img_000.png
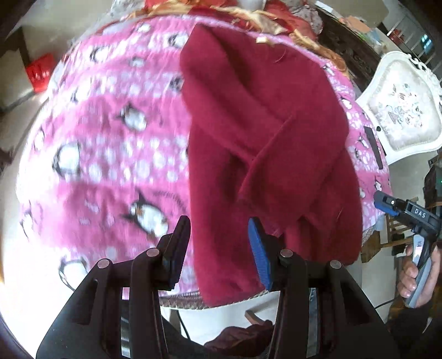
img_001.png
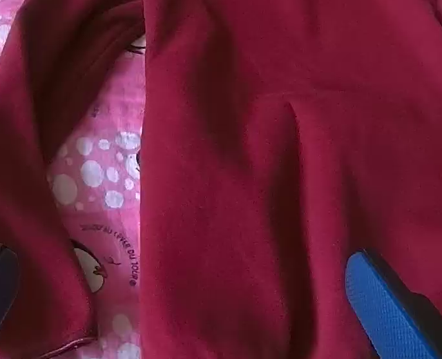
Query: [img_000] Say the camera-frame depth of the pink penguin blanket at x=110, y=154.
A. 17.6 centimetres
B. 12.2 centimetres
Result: A
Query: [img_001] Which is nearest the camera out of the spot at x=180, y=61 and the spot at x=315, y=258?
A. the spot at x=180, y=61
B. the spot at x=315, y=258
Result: B
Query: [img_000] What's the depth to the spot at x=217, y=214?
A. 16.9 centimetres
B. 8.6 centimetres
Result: A
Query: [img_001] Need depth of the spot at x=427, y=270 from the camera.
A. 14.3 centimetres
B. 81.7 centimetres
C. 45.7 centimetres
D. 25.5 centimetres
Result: D
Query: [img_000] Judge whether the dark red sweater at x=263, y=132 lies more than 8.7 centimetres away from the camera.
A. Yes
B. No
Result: A
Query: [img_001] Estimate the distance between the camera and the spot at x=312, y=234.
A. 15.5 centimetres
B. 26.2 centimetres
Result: B
